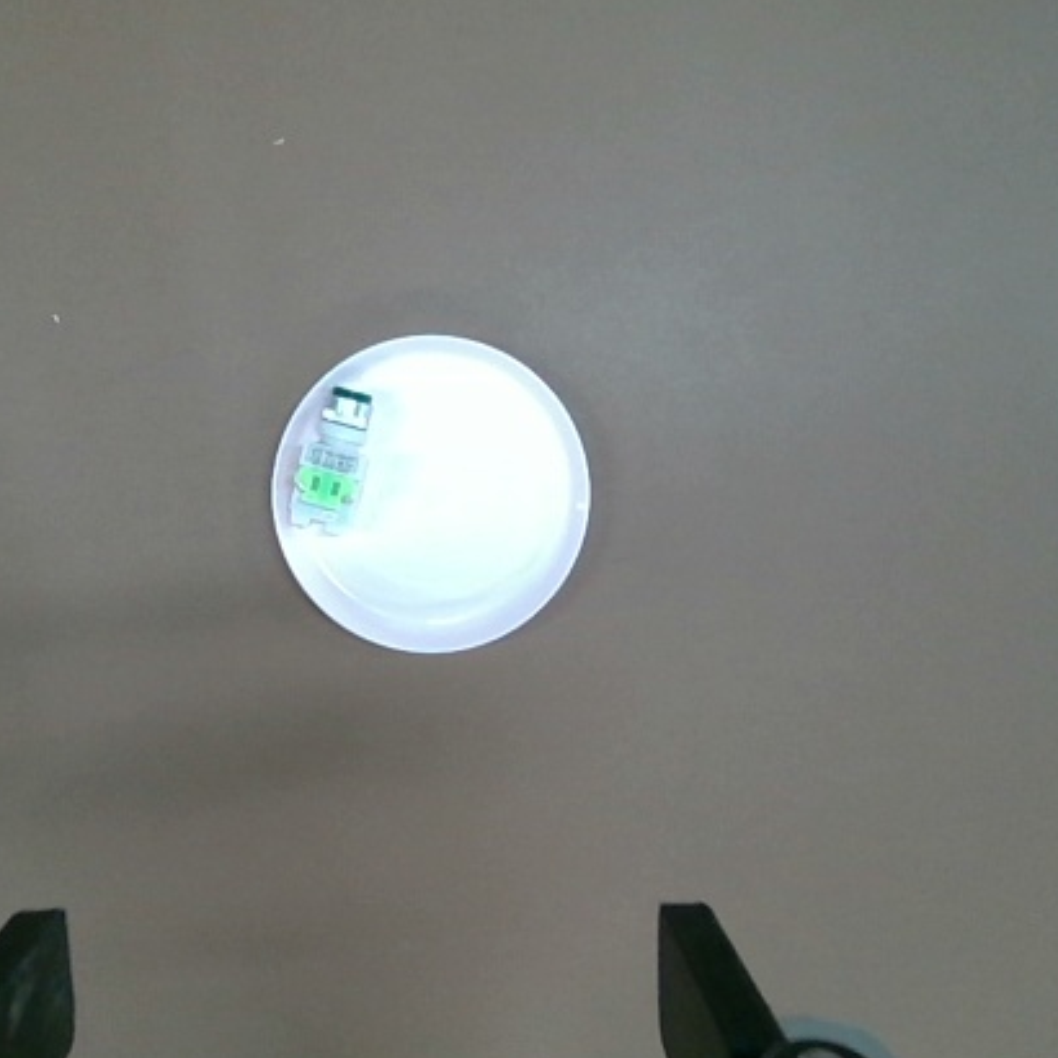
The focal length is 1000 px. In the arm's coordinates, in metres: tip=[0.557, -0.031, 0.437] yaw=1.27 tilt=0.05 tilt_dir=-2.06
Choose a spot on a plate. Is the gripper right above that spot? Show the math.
Plate: pixel (434, 519)
Spot straight below the gripper: (440, 582)
Offset right in the picture ≈ -0.003 m
Offset up in the picture ≈ 0.037 m
Picture right, in the arm's axes = (cos(yaw), sin(yaw)) = (cos(1.27), sin(1.27)) = (0.296, 0.955)
Picture up, in the arm's axes = (-sin(yaw), cos(yaw)) = (-0.955, 0.296)
Move = offset right × picture right + offset up × picture up = -0.003 × (0.296, 0.955) + 0.037 × (-0.955, 0.296) = (-0.036, 0.008) m
Target = tip + move = (0.557, -0.031) + (-0.036, 0.008) = (0.521, -0.023) m
Distance to move = √((-0.036)² + 0.008²) = 0.037 m
Lined up (within 0.02 m)? 0.037 ≥ 0.02, so no
